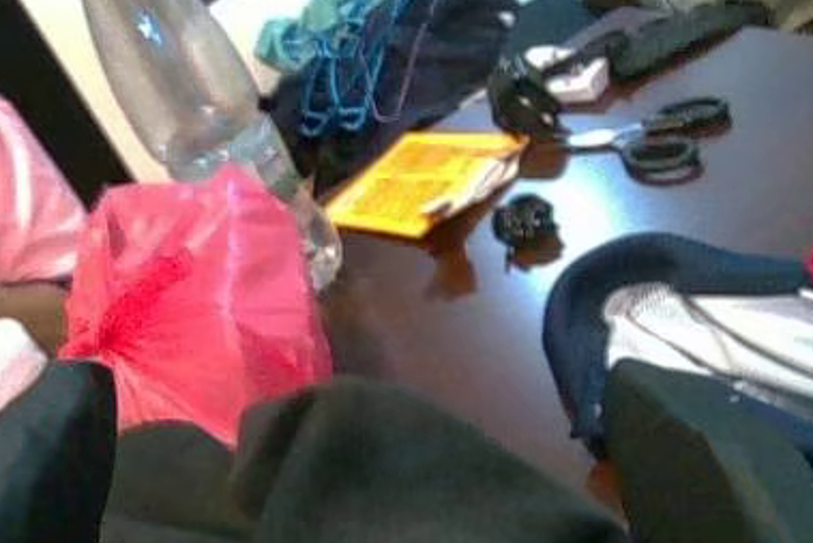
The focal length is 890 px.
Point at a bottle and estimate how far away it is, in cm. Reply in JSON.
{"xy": [179, 78], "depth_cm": 50.4}
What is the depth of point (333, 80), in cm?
118.1
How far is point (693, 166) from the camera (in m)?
0.506
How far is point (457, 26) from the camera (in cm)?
115.8
